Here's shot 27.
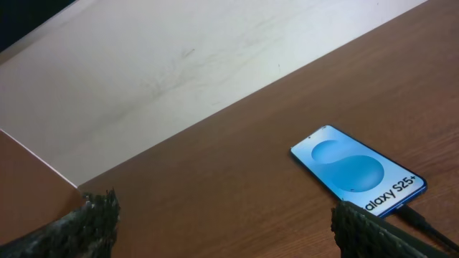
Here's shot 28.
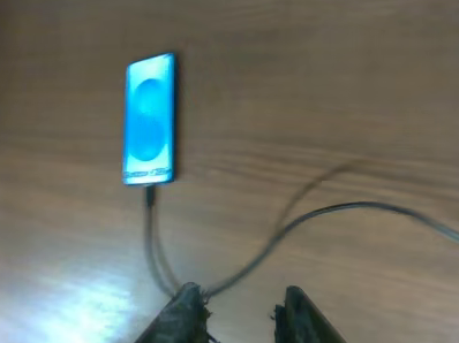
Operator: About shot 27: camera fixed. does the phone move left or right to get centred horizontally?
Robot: left
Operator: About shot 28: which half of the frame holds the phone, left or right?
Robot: left
